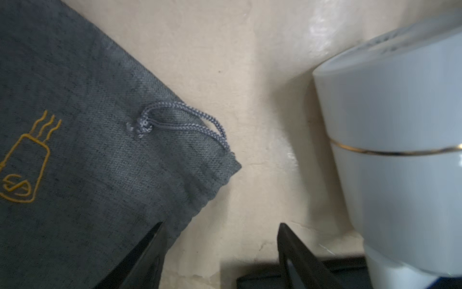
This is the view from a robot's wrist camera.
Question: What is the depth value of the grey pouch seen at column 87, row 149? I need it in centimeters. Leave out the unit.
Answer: 11.1

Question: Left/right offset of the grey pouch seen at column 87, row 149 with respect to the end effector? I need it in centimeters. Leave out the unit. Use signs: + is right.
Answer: -9.3

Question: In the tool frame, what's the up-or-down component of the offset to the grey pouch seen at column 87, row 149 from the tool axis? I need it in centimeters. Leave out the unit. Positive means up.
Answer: 3.2

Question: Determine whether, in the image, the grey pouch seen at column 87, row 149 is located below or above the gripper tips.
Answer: above

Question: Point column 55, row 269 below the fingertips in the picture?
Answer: yes

